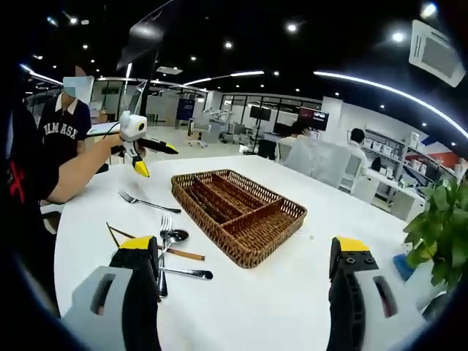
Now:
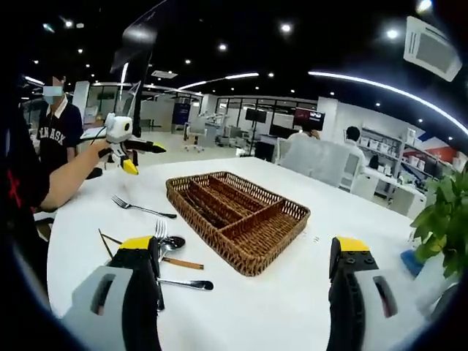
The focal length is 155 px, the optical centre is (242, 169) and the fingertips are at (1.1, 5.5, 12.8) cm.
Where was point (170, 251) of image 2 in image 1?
[175, 243]
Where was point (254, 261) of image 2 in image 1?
[251, 254]
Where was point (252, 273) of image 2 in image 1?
[249, 266]
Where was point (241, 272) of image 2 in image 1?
[239, 264]
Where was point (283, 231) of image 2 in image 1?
[280, 228]
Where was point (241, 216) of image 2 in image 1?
[242, 212]
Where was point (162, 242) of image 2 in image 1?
[167, 235]
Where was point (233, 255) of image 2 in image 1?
[232, 248]
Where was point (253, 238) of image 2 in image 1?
[251, 233]
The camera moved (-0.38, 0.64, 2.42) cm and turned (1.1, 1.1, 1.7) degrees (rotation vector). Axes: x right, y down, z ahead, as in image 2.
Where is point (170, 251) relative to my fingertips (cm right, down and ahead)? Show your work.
Same point in image 1: (175, 243)
Lens distortion: too large to triangulate
Estimated depth ≈ 23.9 cm
Right of the camera ≈ -13.6 cm
Down from the camera ≈ 15.5 cm
From the fingertips = (right, down, depth) - fingertips = (-13.6, 15.5, 23.9) - (1.1, 5.5, 12.8) = (-14.7, 10.0, 11.1) cm
Would closing now pinch that exact spot? no
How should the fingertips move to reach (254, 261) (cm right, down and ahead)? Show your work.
Same point in image 1: (251, 254)
Lens distortion: too large to triangulate
Estimated depth ≈ 20.6 cm
Right of the camera ≈ 1.8 cm
Down from the camera ≈ 14.0 cm
From the fingertips = (right, down, depth) - fingertips = (1.8, 14.0, 20.6) - (1.1, 5.5, 12.8) = (0.7, 8.5, 7.8) cm
Would closing now pinch that exact spot? no
